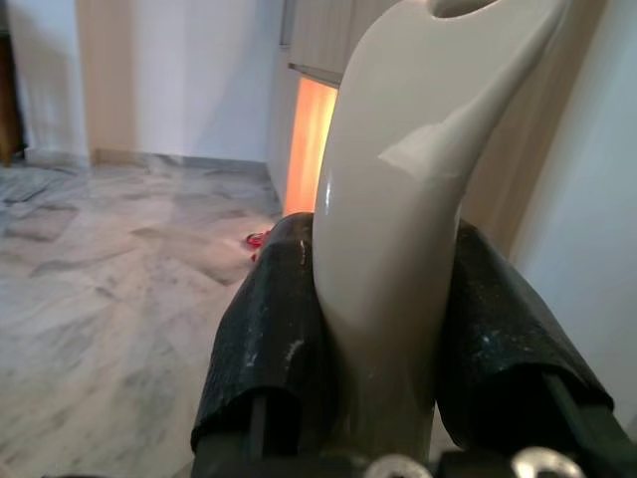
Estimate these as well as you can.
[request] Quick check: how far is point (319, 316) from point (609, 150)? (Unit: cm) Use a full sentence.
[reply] Going straight from point (319, 316) to point (609, 150) covers 99.6 centimeters.
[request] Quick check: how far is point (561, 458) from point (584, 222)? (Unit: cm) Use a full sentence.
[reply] Going straight from point (561, 458) to point (584, 222) covers 97.7 centimeters.
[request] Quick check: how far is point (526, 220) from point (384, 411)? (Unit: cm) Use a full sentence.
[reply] Going straight from point (526, 220) to point (384, 411) covers 108.4 centimeters.
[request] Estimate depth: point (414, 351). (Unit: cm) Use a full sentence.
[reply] Point (414, 351) sits 6.1 centimeters from the camera.
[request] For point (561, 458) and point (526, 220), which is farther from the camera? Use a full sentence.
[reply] Comparing how far point (561, 458) and point (526, 220) are from the camera, the farther is point (526, 220).
